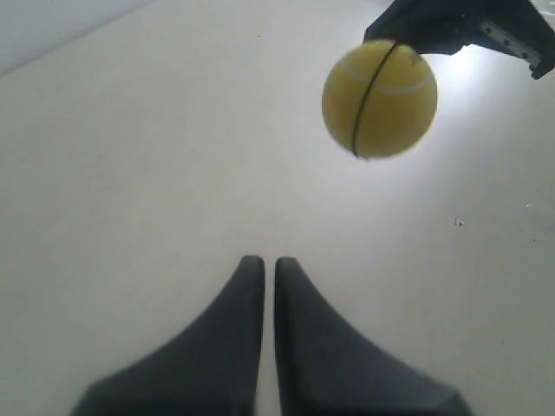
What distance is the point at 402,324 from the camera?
0.316 m

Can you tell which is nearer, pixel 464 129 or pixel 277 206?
pixel 277 206

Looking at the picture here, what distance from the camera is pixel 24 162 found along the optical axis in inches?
14.98

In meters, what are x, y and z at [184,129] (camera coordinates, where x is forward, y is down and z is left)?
(0.447, -0.062, 0.096)

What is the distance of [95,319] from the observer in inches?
11.18

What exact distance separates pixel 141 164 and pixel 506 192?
1.208 feet

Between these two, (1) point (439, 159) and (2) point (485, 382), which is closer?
(2) point (485, 382)

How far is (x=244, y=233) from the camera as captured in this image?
1.165 ft

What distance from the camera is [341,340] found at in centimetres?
7.0

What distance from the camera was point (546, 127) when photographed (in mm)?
558

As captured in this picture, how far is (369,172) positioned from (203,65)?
263 mm

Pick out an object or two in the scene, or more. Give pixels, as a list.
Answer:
- ball (378, 100)

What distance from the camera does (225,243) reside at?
13.57 inches

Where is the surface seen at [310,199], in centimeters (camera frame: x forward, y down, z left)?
(39.7, 1.0, -3.3)

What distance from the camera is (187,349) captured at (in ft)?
0.226

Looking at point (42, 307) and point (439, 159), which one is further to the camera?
point (439, 159)

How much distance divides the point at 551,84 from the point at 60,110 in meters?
0.678

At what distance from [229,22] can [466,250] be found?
483mm
